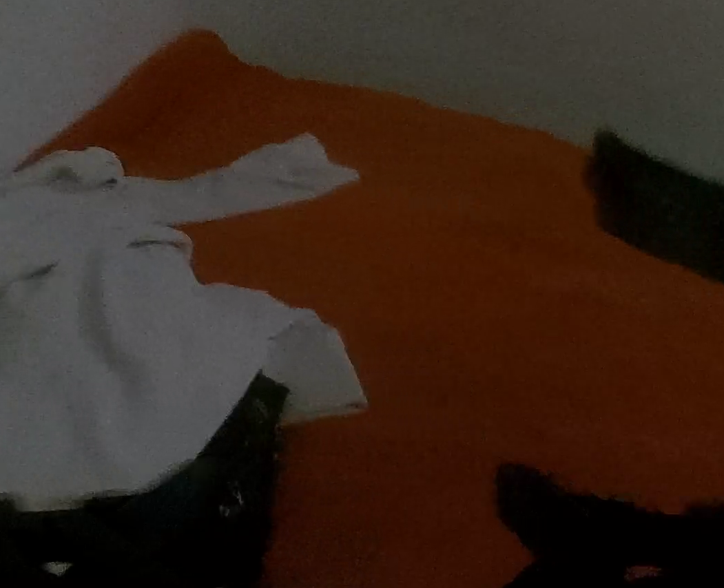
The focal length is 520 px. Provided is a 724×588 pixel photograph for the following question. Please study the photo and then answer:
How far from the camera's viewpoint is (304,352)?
0.346m

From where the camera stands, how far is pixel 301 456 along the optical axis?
30.6cm

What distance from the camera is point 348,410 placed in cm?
33.7

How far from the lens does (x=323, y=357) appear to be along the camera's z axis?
349mm

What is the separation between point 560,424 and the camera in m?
0.358

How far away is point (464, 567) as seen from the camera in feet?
0.862

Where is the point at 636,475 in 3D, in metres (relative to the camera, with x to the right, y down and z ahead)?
(0.208, 0.132, 0.329)

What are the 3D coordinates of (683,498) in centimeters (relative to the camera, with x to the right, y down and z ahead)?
(24.8, 15.0, 31.5)

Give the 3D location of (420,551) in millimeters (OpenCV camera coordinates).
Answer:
(34, 147, 267)

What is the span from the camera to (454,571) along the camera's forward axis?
0.260m

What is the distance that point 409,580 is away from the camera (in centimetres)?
25.2

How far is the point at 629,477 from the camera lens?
32.7 cm
